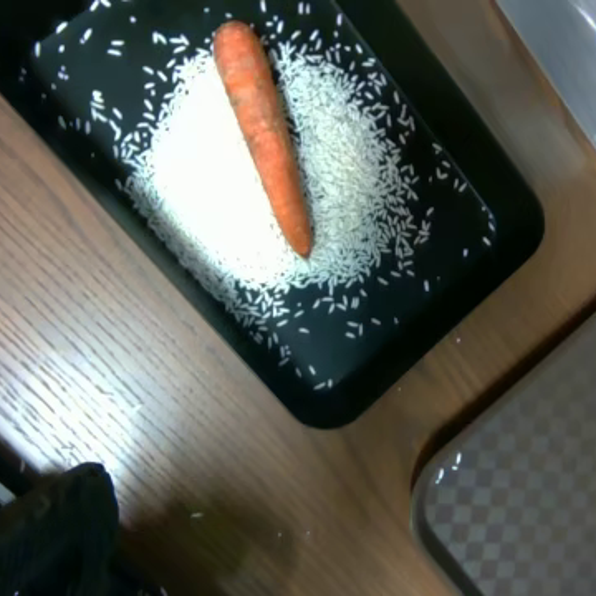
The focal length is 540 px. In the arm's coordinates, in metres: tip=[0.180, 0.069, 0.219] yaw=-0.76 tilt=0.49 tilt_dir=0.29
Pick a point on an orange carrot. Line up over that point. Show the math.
Orange carrot: pixel (244, 67)
Going straight down, the gripper lands at: (257, 342)
Error right in the picture ≈ -0.010 m
Error up in the picture ≈ 0.148 m
Picture right, in the arm's axes = (cos(yaw), sin(yaw)) = (cos(-0.76), sin(-0.76)) = (0.725, -0.689)
Picture up, in the arm's axes = (-sin(yaw), cos(yaw)) = (0.689, 0.725)
Move = error right * picture right + error up * picture up = -0.010 * (0.725, -0.689) + 0.148 * (0.689, 0.725) = (0.095, 0.114) m
Goal = tip + move = (0.180, 0.069) + (0.095, 0.114) = (0.275, 0.183) m
Length of the move = sqrt(0.095^2 + 0.114^2) = 0.148 m
Lined up to begin with (within 0.02 m)? 0.148 >= 0.02, so no
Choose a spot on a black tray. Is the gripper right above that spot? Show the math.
Black tray: pixel (485, 207)
Going straight down, the gripper lands at: (257, 342)
Error right in the picture ≈ 0.143 m
Error up in the picture ≈ 0.083 m
Picture right, in the arm's axes = (cos(yaw), sin(yaw)) = (cos(-0.76), sin(-0.76)) = (0.725, -0.689)
Picture up, in the arm's axes = (-sin(yaw), cos(yaw)) = (0.689, 0.725)
Move = error right * picture right + error up * picture up = 0.143 * (0.725, -0.689) + 0.083 * (0.689, 0.725) = (0.161, -0.038) m
Goal = tip + move = (0.180, 0.069) + (0.161, -0.038) = (0.341, 0.031) m
Length of the move = sqrt(0.161^2 + (-0.038)^2) = 0.165 m
Lined up (within 0.02 m)? 0.165 >= 0.02, so no
